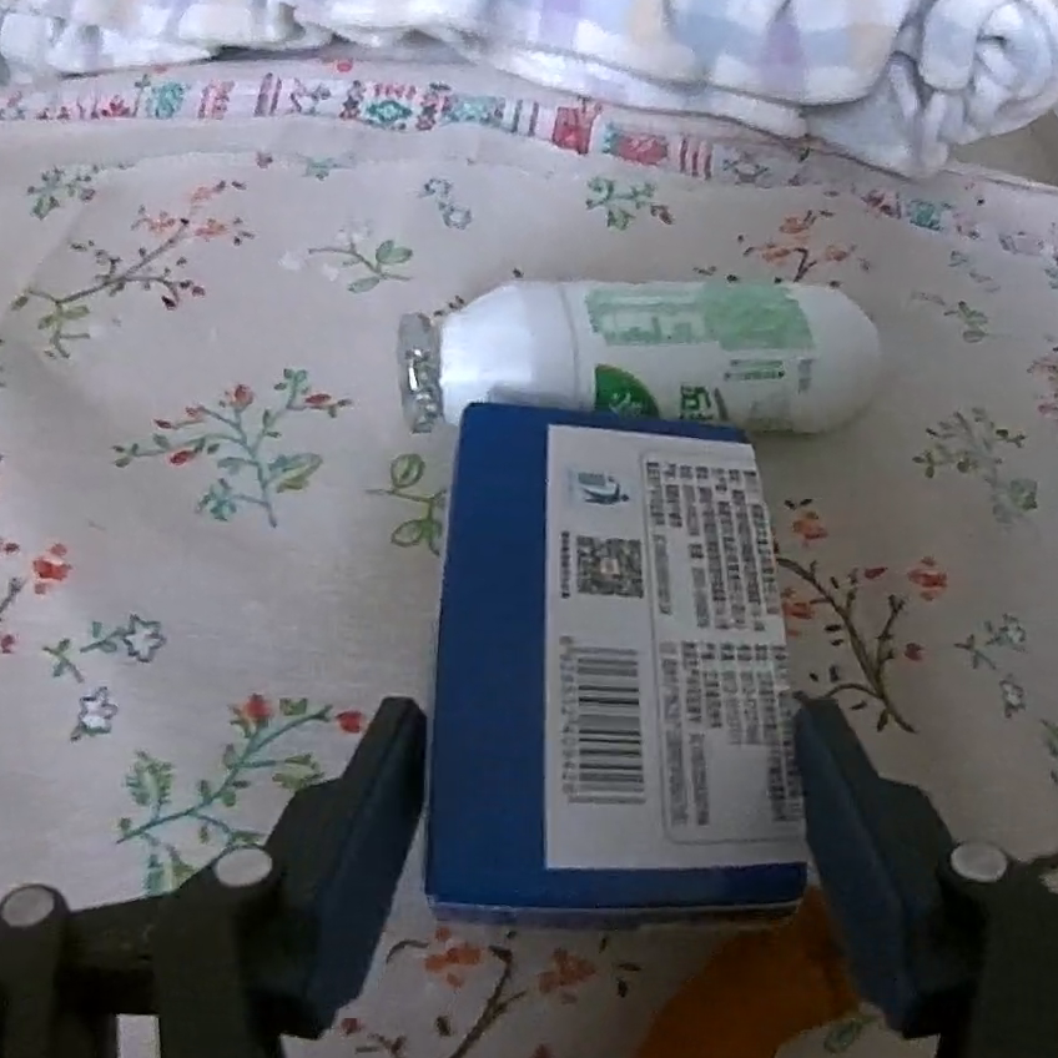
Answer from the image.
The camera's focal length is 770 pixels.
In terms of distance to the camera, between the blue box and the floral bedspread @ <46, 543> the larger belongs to the floral bedspread.
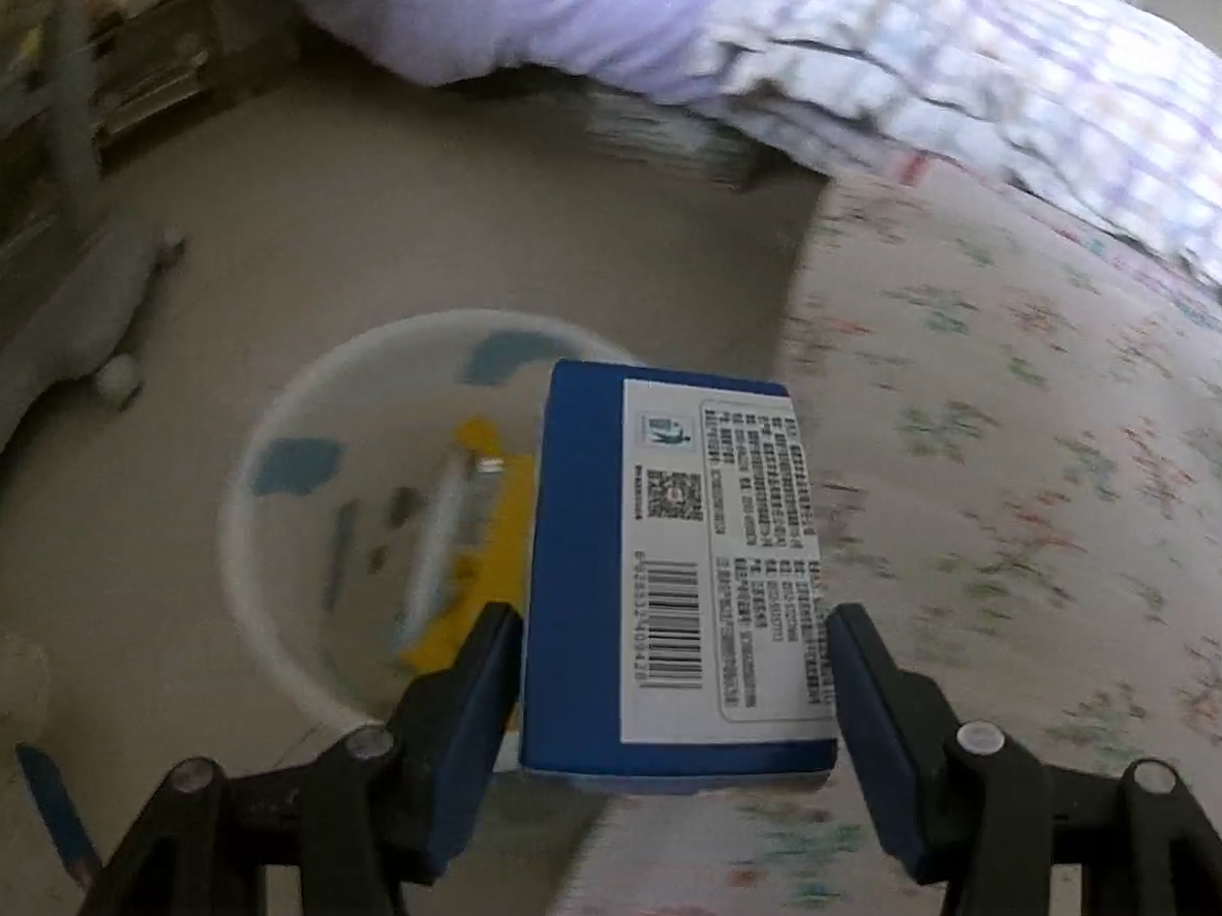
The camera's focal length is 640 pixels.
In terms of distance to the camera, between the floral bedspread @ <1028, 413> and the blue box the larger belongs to the floral bedspread.
